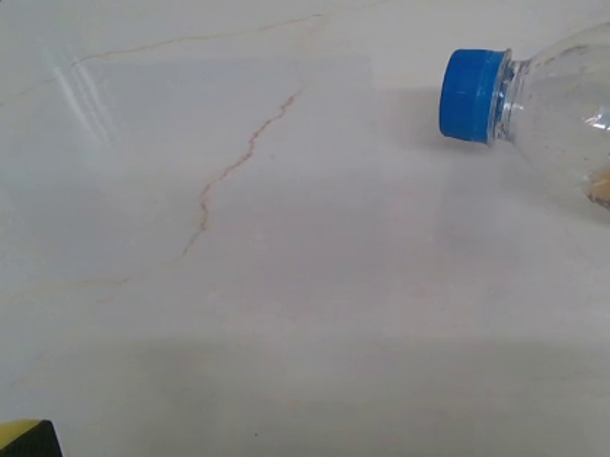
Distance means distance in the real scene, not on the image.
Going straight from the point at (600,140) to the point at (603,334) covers 2.3 in.
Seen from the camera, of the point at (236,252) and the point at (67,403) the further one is the point at (236,252).
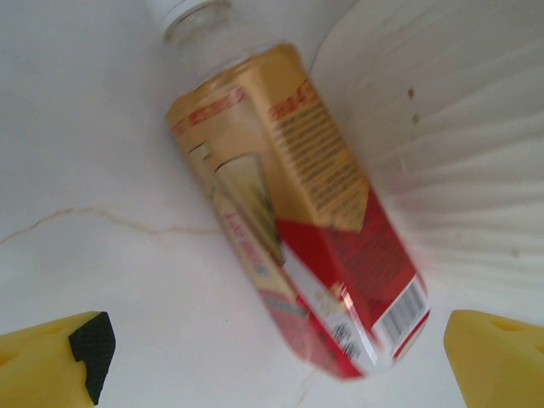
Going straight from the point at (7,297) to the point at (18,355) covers 3.0 in.
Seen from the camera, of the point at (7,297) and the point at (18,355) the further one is the point at (7,297).
